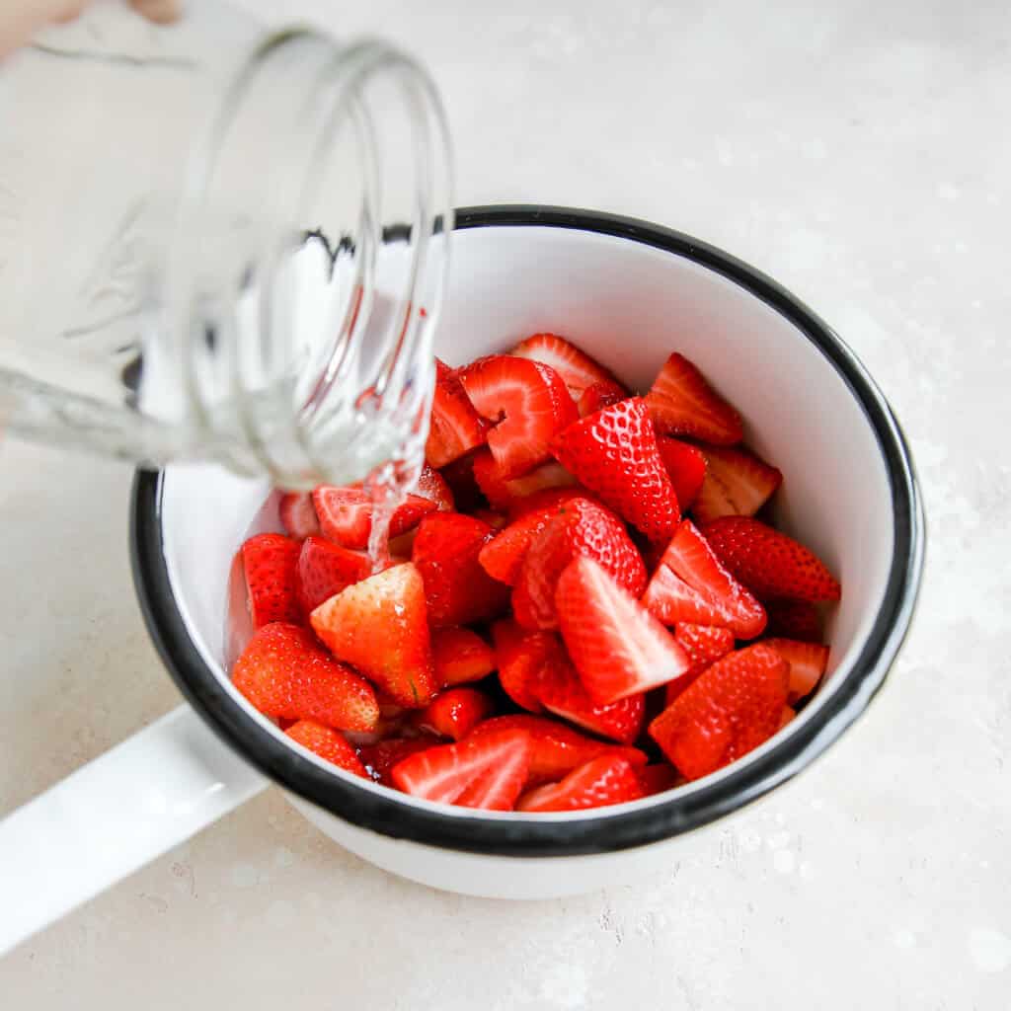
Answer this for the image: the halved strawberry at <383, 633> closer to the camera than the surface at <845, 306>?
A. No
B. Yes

B

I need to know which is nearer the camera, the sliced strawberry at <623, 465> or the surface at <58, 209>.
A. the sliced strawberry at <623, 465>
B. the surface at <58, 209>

B

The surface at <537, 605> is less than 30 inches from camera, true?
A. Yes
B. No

A

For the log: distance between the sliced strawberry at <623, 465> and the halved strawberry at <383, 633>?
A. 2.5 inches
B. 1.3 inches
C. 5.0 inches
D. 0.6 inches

A

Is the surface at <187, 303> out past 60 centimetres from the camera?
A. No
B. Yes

A

